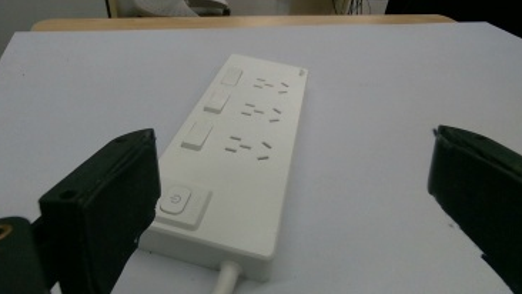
(1) Let me know whether the power strip exceeds 0.06 metres in width.
Solution: yes
(2) Along the viewing direction, how far away is the power strip (meters)?
Solution: 0.22
